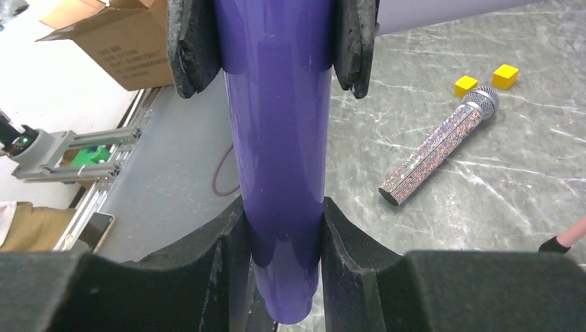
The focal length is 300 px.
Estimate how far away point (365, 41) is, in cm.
6.9
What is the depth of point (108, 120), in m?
2.39
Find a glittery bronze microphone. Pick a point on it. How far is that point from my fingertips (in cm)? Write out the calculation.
Where the fingertips would meet: at (286, 202), depth: about 14.9 cm
Glittery bronze microphone: at (475, 111), depth: about 43.8 cm
Ahead = object depth - fingertip depth = 43.8 - 14.9 = 28.9 cm
Right of the fingertips: about 26.6 cm
Down from the fingertips: about -9.8 cm
Straight-line distance = sqrt(ahead^2 + right^2 + down^2) = sqrt(28.9^2 + 26.6^2 + (-9.8)^2) = 40.5 cm
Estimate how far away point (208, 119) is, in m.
0.74
